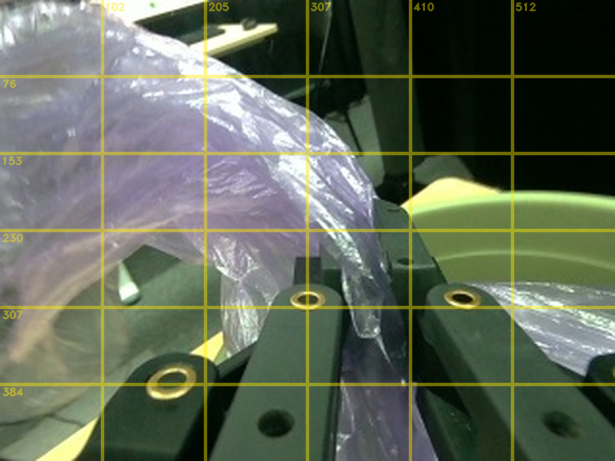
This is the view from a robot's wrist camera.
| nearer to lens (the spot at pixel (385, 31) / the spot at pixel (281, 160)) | The spot at pixel (281, 160) |
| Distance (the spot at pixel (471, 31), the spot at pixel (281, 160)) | 119.2 cm |
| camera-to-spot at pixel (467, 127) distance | 127.4 cm |
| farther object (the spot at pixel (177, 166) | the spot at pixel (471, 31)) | The spot at pixel (471, 31) |
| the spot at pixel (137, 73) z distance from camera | 13.7 cm |
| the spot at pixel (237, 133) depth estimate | 12.4 cm |
